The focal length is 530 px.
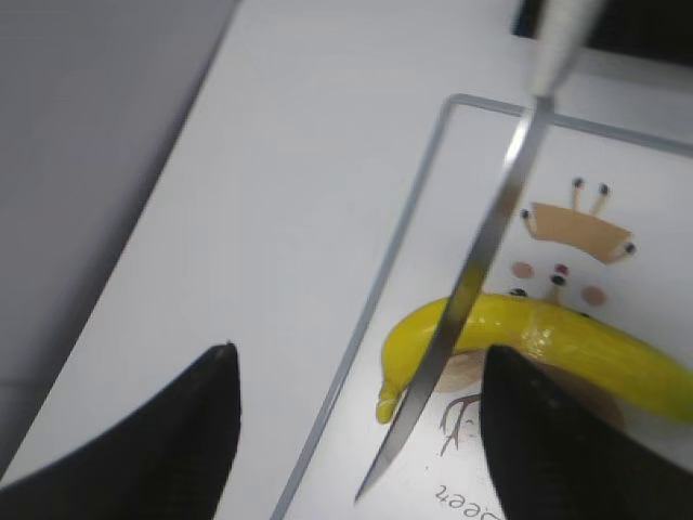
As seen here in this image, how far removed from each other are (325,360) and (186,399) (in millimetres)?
291

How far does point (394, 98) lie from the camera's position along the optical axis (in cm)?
40.7

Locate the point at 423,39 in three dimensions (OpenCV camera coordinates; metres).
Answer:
(0.057, -0.158, 0.410)

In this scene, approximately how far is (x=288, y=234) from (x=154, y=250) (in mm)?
126

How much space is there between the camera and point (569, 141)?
35.6 centimetres

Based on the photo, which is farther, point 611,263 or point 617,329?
point 611,263

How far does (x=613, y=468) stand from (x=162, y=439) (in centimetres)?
6.4

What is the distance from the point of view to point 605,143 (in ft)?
1.142

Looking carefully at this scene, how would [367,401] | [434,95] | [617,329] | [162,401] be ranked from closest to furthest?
[162,401] → [617,329] → [367,401] → [434,95]

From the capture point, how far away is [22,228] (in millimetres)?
394

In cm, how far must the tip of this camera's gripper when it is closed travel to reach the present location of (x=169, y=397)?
4.4

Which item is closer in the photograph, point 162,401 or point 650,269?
point 162,401

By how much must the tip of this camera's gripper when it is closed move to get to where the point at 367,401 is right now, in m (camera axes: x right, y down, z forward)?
(0.010, 0.072, 0.236)

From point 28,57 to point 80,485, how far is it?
0.371 meters

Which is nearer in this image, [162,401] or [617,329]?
[162,401]

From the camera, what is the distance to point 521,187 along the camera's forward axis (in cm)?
35.9

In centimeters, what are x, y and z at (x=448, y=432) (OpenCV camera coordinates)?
(6.2, 11.8, 33.5)

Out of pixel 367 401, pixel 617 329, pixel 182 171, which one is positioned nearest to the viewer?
pixel 617 329

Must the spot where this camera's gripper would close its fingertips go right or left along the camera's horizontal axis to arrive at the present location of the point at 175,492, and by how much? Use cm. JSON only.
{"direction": "left", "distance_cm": 2.9}

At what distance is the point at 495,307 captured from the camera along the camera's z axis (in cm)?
31.6

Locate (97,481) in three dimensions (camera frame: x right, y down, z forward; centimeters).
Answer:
(-3.2, 3.0, 6.8)

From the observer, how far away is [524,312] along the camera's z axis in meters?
0.311

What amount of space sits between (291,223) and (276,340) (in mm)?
90

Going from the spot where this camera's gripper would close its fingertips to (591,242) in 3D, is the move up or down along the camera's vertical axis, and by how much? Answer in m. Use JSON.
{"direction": "up", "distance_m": 0.034}

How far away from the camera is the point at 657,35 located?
1.143 ft

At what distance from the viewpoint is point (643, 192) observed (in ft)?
1.095

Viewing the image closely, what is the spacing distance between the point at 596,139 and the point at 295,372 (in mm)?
259
